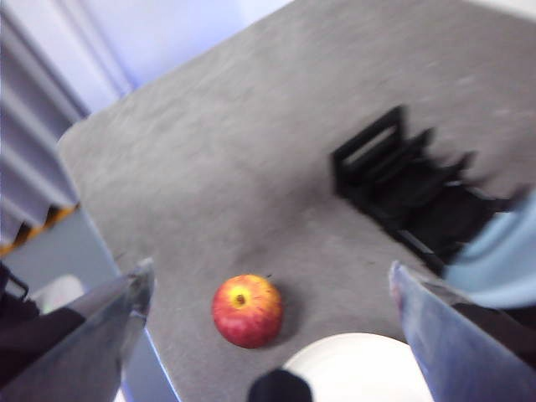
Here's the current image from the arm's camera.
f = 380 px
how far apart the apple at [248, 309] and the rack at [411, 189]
Approximately 0.248 m.
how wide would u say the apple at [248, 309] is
Approximately 0.073 m.
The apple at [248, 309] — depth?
Approximately 0.376 m.
